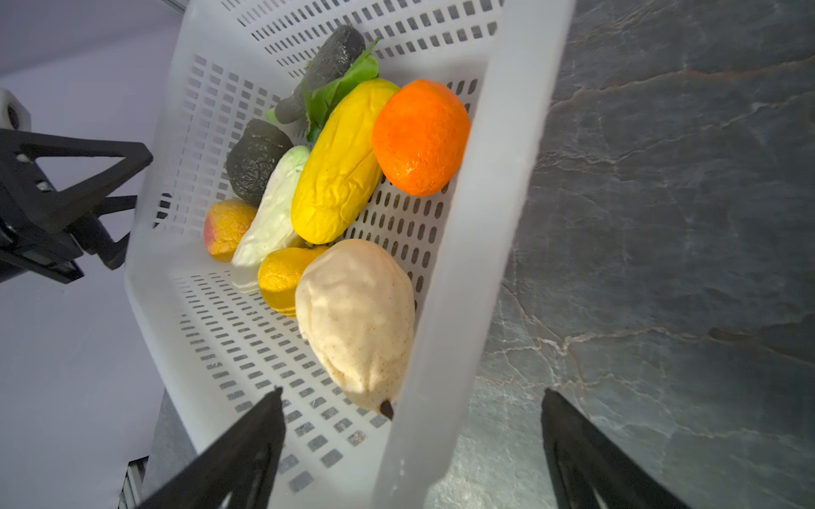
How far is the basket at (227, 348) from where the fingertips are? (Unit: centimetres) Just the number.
14.1
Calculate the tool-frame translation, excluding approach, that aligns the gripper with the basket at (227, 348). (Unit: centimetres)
11.3 left; 4.7 down
